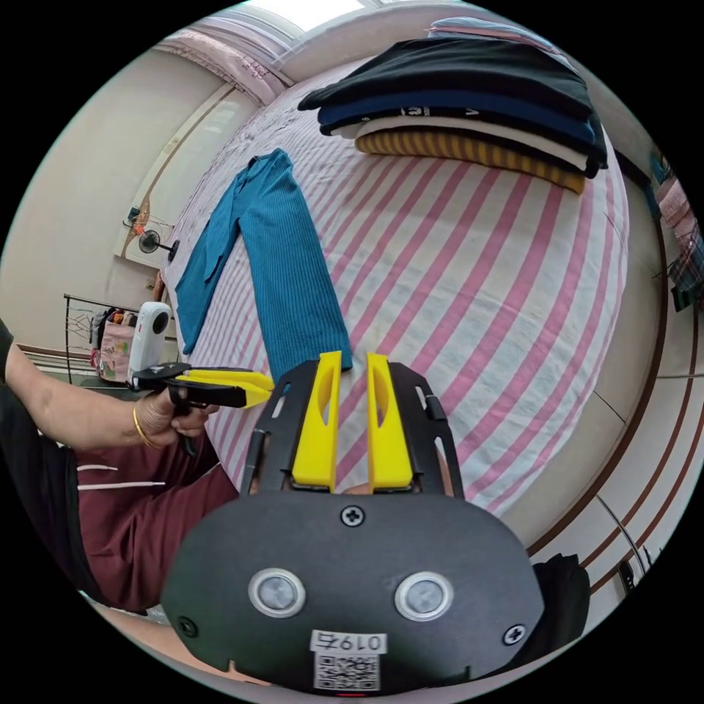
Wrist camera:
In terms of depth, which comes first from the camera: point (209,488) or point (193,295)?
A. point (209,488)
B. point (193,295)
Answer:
A. point (209,488)
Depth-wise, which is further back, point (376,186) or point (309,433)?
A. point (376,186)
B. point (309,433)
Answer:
A. point (376,186)
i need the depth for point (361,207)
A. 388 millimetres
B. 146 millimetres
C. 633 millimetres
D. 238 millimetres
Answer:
D. 238 millimetres
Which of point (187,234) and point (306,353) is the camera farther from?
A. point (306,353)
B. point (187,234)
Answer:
B. point (187,234)
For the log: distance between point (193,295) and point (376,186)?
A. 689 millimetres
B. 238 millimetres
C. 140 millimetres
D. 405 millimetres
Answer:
A. 689 millimetres
